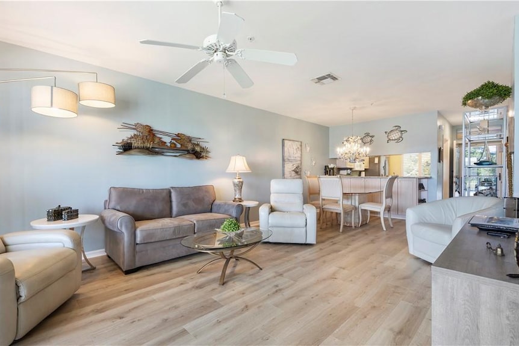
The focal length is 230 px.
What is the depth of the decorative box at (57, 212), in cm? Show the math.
Opposite edges: (46, 218), (71, 208)
True span ≈ 28.6 cm
Span in pixels = √((71 - 46)² + (218 - 208)²) = 27 px
Distance from the camera = focal length × true span / span in pixels = 230 × 28.6 / 27 = 243.6 cm
